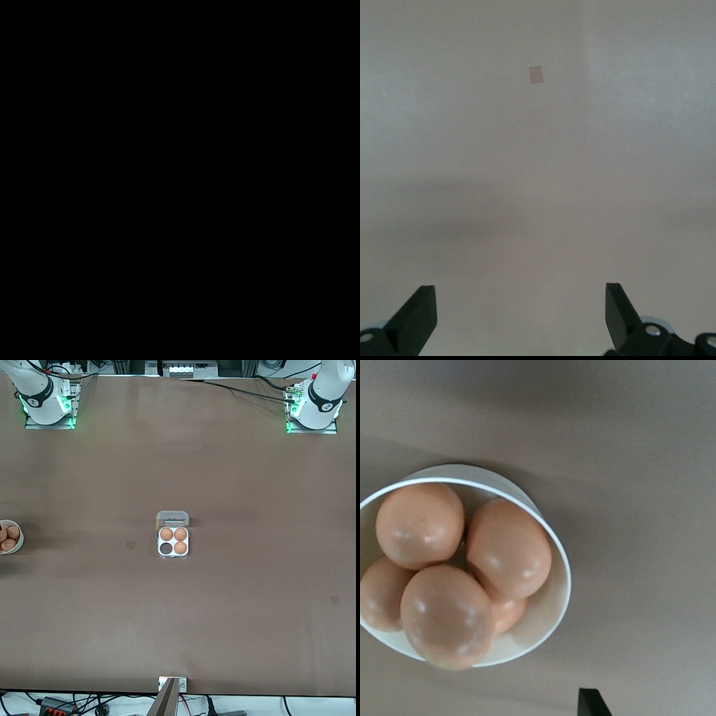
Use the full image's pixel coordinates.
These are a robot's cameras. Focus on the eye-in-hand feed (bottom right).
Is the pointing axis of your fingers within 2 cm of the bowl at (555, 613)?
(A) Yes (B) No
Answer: B
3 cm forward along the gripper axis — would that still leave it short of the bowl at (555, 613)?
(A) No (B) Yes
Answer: B
